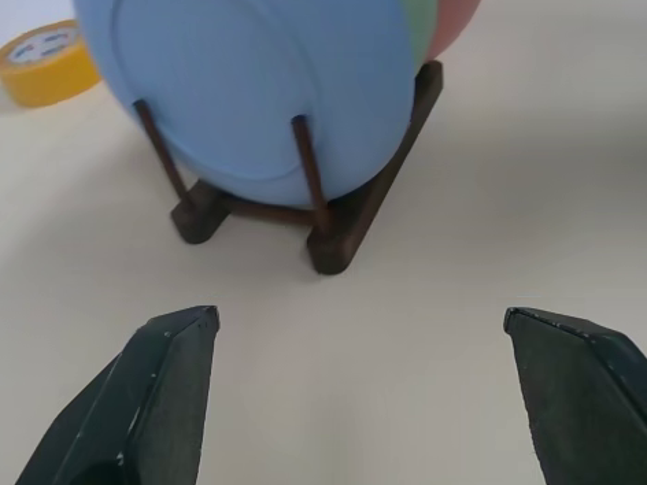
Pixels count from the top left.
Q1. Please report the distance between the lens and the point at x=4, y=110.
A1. Roughly 53.1 centimetres

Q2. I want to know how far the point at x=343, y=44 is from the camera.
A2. Roughly 22.2 centimetres

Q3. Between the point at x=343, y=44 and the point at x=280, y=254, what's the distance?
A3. Roughly 13.2 centimetres

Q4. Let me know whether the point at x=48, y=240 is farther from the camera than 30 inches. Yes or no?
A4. No

